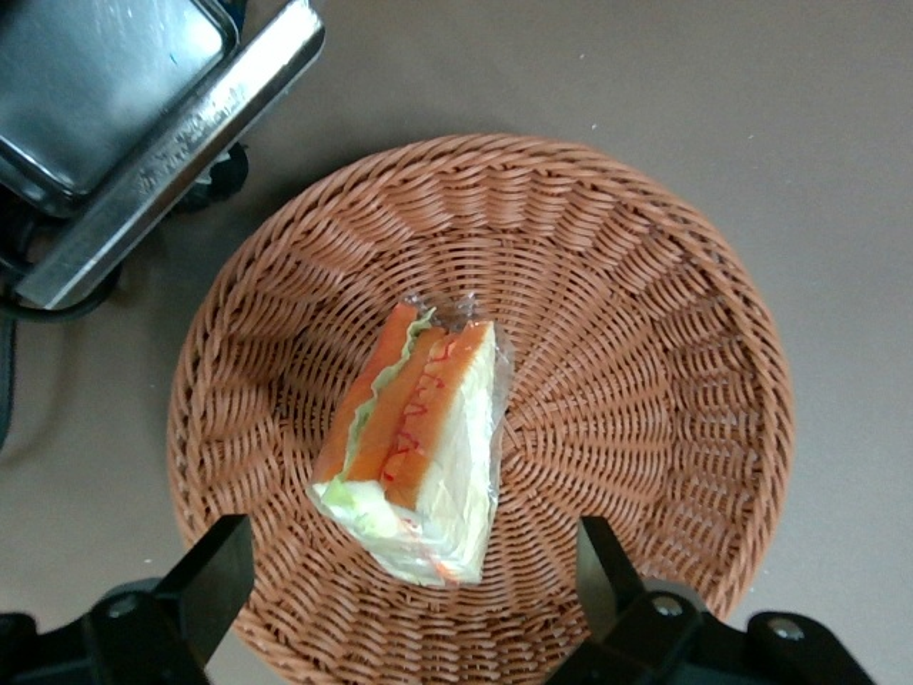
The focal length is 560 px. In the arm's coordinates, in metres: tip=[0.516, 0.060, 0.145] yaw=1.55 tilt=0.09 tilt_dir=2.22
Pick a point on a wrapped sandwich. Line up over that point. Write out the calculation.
Wrapped sandwich: at (421, 443)
Spot straight below the gripper: (419, 510)
Gap right in the image ≈ 0.001 m
Gap up in the image ≈ 0.017 m
Image right, in the arm's axes = (cos(yaw), sin(yaw)) = (cos(1.55), sin(1.55)) = (0.021, 1.000)
Image up, in the arm's axes = (-sin(yaw), cos(yaw)) = (-1.000, 0.021)
Move = gap right × image right + gap up × image up = 0.001 × (0.021, 1.000) + 0.017 × (-1.000, 0.021) = (-0.017, 0.001) m
Target = tip + move = (0.516, 0.060) + (-0.017, 0.001) = (0.499, 0.061) m
Length of the move = √((-0.017)² + 0.001²) = 0.017 m
Lined up before moving (within 0.02 m)? 0.017 < 0.02, so yes
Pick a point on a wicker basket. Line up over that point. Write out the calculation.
Wicker basket: at (671, 357)
Spot straight below the gripper: (419, 510)
Gap right in the image ≈ 0.136 m
Gap up in the image ≈ 0.031 m
Image right, in the arm's axes = (cos(yaw), sin(yaw)) = (cos(1.55), sin(1.55)) = (0.021, 1.000)
Image up, in the arm's axes = (-sin(yaw), cos(yaw)) = (-1.000, 0.021)
Move = gap right × image right + gap up × image up = 0.136 × (0.021, 1.000) + 0.031 × (-1.000, 0.021) = (-0.028, 0.137) m
Target = tip + move = (0.516, 0.060) + (-0.028, 0.137) = (0.488, 0.197) m
Length of the move = √((-0.028)² + 0.137²) = 0.140 m
Lined up before moving (within 0.02 m)? 0.140 ≥ 0.02, so no
